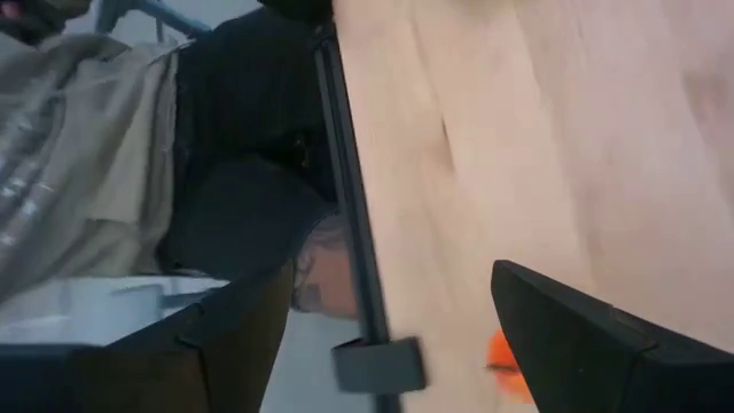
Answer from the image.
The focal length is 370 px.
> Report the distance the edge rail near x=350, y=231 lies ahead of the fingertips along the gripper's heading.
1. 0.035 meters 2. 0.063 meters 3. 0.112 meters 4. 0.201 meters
3. 0.112 meters
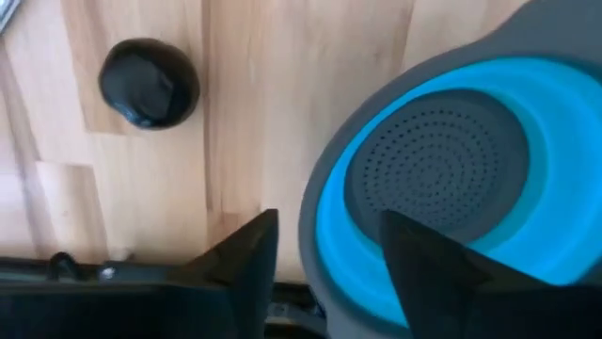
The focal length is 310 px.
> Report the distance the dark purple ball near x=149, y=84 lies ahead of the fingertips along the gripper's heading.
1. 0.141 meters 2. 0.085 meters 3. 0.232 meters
2. 0.085 meters
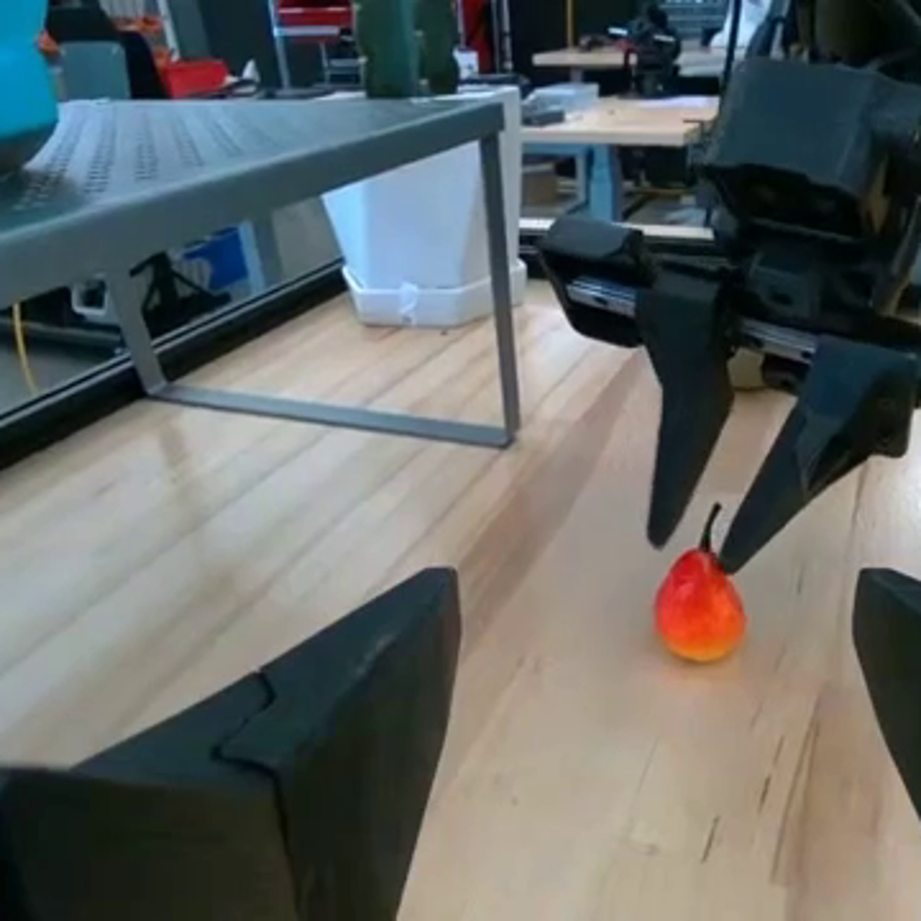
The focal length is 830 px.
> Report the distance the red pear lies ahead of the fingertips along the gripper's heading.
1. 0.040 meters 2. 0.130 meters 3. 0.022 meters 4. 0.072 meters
2. 0.130 meters
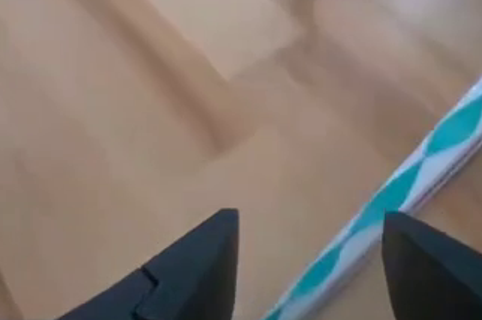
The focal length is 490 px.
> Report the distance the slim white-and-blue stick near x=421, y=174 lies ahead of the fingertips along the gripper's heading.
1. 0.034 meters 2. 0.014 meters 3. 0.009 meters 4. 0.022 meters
1. 0.034 meters
